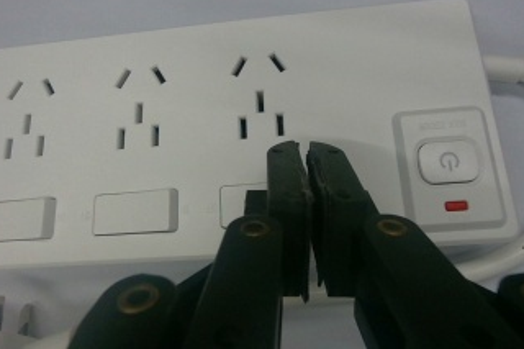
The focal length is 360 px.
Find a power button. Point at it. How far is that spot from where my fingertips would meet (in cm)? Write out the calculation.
Where the fingertips would meet: pixel (299, 172), depth: about 11.2 cm
Power button: pixel (449, 163), depth: about 10.9 cm
Forward = object depth - fingertip depth = 10.9 - 11.2 = -0.3 cm
Right of the fingertips: about 4.6 cm
Down from the fingertips: about -0.3 cm
Straight-line distance = sqrt(forward^2 + right^2 + down^2) = sqrt((-0.3)^2 + 4.6^2 + (-0.3)^2) = 4.6 cm
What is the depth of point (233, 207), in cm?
11.5
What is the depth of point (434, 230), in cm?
10.7
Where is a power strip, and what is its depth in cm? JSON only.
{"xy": [102, 136], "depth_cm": 12.7}
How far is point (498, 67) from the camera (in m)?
0.132
